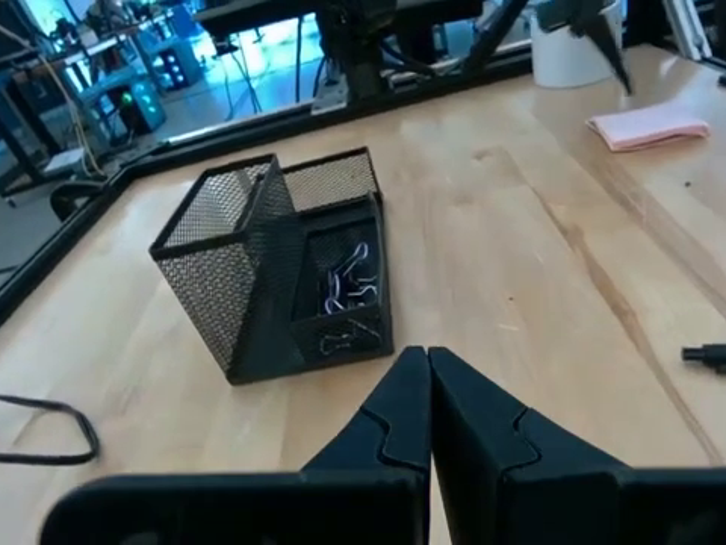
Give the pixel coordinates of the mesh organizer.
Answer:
[286, 259]

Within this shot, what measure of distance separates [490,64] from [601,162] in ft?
0.989

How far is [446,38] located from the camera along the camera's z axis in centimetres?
101.1

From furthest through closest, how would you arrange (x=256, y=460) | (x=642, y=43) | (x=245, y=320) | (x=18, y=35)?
(x=18, y=35) → (x=642, y=43) → (x=245, y=320) → (x=256, y=460)

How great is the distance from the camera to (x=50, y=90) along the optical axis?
3.726 metres

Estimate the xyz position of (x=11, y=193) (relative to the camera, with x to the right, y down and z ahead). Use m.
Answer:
(-2.590, -0.584, 3.659)

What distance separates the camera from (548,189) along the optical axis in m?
0.380

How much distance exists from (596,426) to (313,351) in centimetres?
15.3

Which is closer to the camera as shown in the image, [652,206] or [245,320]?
[245,320]

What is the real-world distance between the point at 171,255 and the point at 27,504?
0.160 m

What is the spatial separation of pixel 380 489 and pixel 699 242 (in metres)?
0.322

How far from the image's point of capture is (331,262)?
0.342m

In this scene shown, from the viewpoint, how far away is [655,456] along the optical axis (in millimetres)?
193

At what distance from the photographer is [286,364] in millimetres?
292

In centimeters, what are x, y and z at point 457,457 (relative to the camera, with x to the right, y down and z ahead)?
(1.5, 3.0, 7.8)

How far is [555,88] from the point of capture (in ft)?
1.812

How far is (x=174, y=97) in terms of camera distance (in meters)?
4.597

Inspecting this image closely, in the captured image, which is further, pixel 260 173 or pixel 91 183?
pixel 91 183
